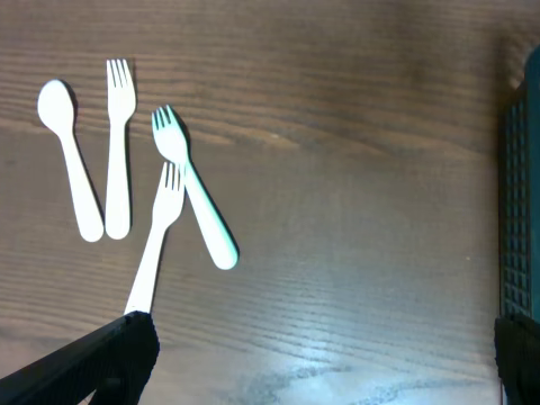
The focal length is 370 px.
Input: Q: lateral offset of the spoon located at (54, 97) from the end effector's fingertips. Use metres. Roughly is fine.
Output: Just about 0.25m left.
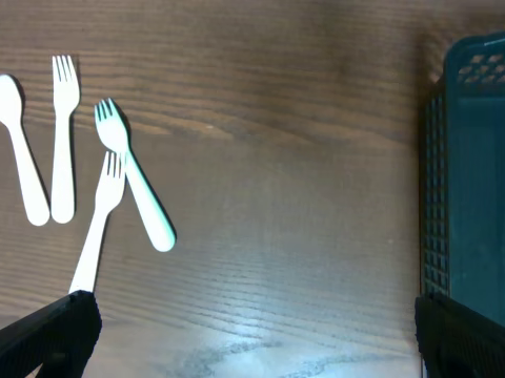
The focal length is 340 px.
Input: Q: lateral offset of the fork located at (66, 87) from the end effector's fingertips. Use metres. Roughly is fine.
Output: Just about 0.19m left.
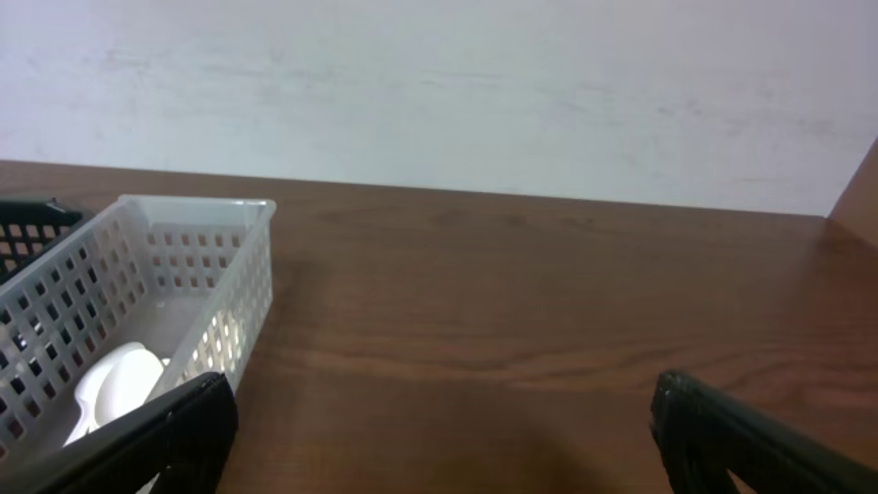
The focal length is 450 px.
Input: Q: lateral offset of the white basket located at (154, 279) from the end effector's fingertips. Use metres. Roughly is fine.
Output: Just about 0.24m left.
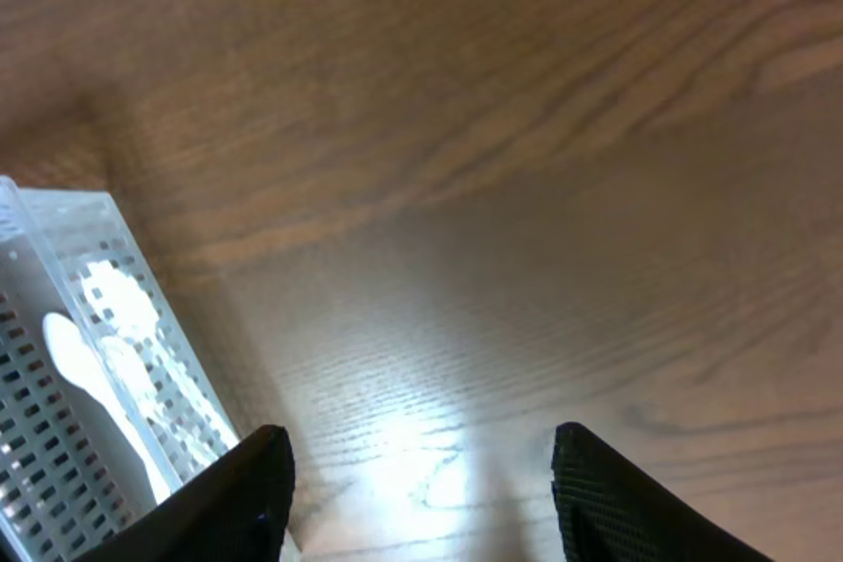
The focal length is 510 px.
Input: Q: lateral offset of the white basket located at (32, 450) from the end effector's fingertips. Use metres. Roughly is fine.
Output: Just about 0.26m left.
